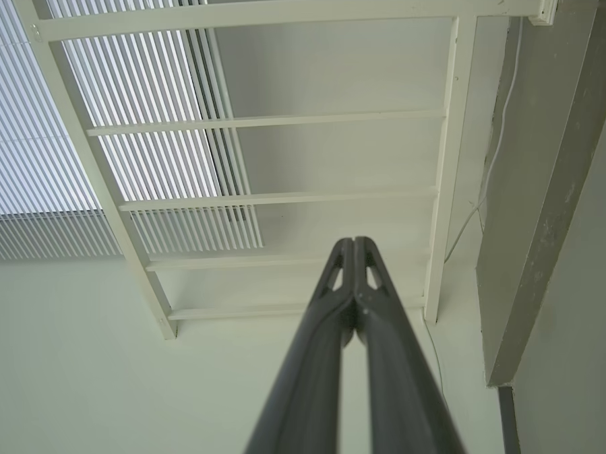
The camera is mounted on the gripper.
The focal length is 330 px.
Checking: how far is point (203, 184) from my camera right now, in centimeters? roughly 93.3 cm
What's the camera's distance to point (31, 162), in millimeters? roughly 1140 mm
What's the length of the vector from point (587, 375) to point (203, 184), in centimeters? roughly 101.2 cm
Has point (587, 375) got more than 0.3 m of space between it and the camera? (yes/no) yes
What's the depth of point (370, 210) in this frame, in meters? roughly 1.092 m
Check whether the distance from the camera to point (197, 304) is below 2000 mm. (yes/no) yes
